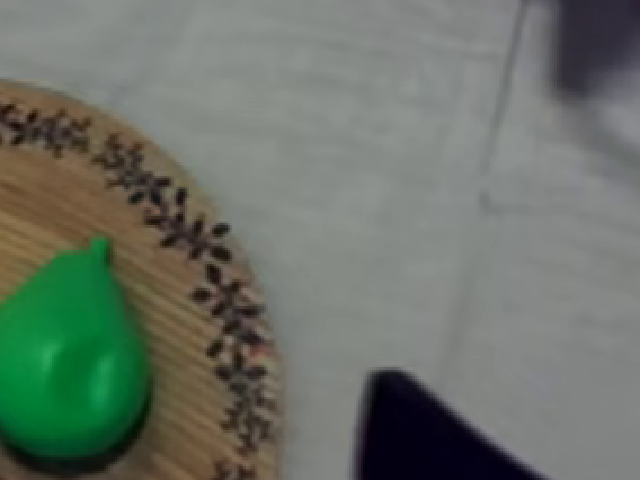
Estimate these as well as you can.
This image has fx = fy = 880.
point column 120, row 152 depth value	39 centimetres
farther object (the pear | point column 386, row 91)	point column 386, row 91
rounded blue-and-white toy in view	no
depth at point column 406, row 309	38 centimetres
